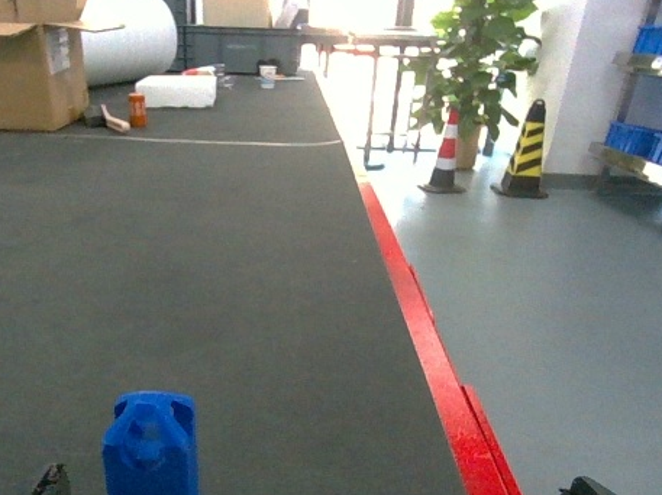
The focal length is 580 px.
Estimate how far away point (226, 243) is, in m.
0.78
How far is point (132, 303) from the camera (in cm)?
61.3
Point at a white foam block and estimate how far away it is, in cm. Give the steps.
Position in the image: (164, 90)
Edges: (138, 91), (216, 91)
Size in the image = 216 - 138 = 78 px
True size ≈ 24.9 cm
Distance from the camera = focal length × true size / size in the image = 580 × 24.9 / 78 = 185.2 cm
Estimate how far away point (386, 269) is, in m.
0.72
